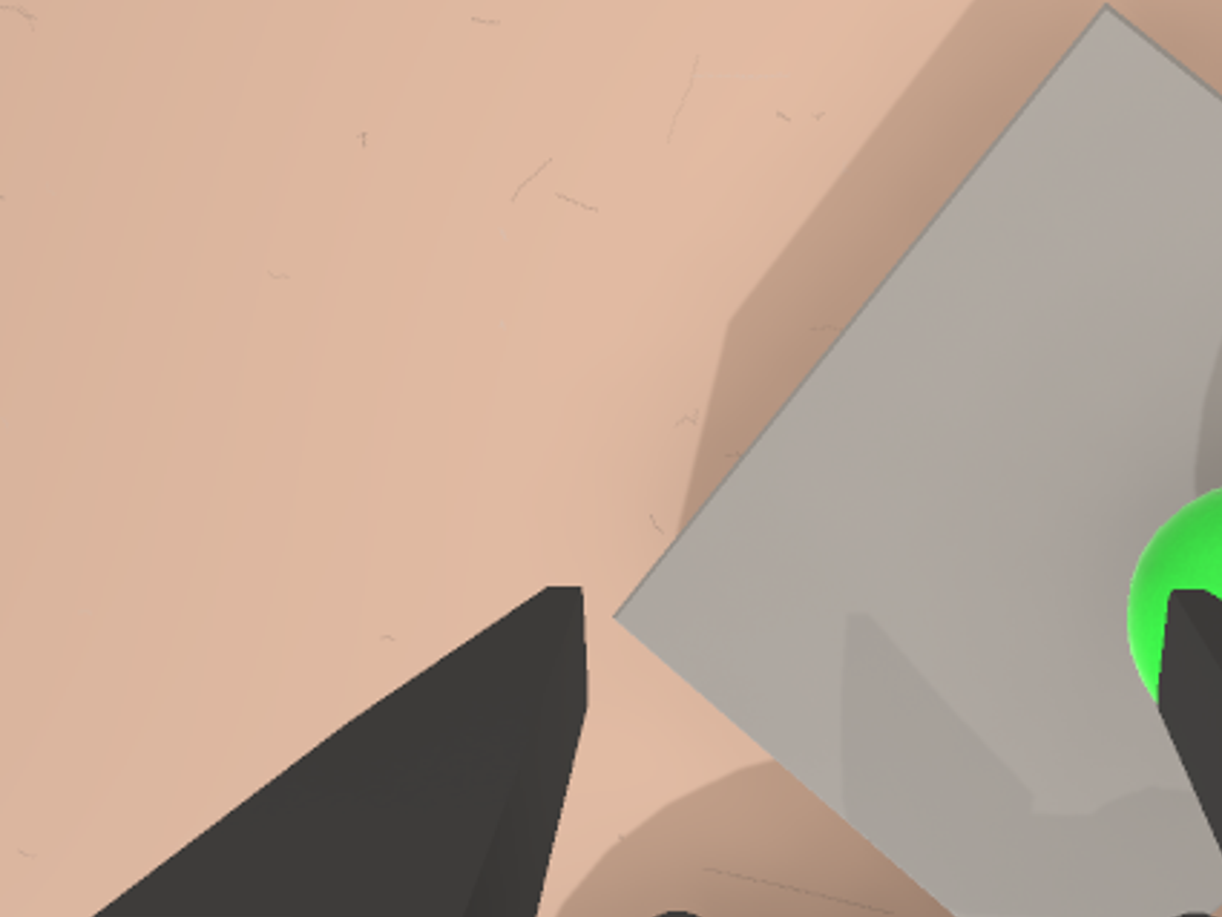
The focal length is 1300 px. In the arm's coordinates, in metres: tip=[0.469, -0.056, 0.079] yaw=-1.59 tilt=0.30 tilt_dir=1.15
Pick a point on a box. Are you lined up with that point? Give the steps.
Box: pixel (1062, 441)
Going straight down, the gripper lands at: (962, 476)
Offset right in the picture ≈ 0.015 m
Offset up in the picture ≈ 0.007 m
Picture right, in the arm's axes = (cos(yaw), sin(yaw)) = (cos(-1.59), sin(-1.59)) = (-0.019, -1.000)
Picture up, in the arm's axes = (-sin(yaw), cos(yaw)) = (1.000, -0.019)
Move = offset right * picture right + offset up * picture up = 0.015 * (-0.019, -1.000) + 0.007 * (1.000, -0.019) = (0.007, -0.015) m
Target = tip + move = (0.469, -0.056) + (0.007, -0.015) = (0.476, -0.071) m
Distance to move = sqrt(0.007^2 + (-0.015)^2) = 0.017 m
Lined up (within 0.02 m)? 0.017 < 0.02, so yes
